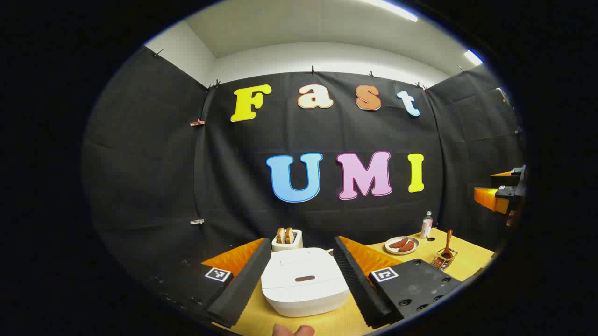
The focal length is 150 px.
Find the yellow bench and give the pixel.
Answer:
(467, 261)

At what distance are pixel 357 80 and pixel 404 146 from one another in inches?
25.39

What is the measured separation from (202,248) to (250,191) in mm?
602

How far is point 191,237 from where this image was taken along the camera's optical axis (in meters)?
0.676

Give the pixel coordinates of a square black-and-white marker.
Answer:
(218, 274)

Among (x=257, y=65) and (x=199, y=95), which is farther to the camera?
(x=257, y=65)

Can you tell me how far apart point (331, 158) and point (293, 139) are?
26.0 cm

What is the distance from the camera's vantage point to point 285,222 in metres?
0.855

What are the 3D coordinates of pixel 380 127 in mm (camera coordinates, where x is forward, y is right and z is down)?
(836, 530, -332)

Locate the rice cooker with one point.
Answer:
[303, 287]

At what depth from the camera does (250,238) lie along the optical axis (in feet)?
2.814

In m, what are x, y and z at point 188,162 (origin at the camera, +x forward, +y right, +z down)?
(0.780, -0.730, -0.068)

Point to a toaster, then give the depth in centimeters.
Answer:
(287, 240), 61.3 centimeters

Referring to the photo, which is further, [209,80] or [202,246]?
[209,80]

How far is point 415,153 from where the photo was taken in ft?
2.662

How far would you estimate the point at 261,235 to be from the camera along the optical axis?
85.5 cm

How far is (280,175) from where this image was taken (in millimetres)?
863

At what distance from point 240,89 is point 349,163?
982mm

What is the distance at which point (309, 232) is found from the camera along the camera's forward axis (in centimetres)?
83.2

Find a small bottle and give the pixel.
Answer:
(426,225)

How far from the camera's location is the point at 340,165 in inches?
33.50
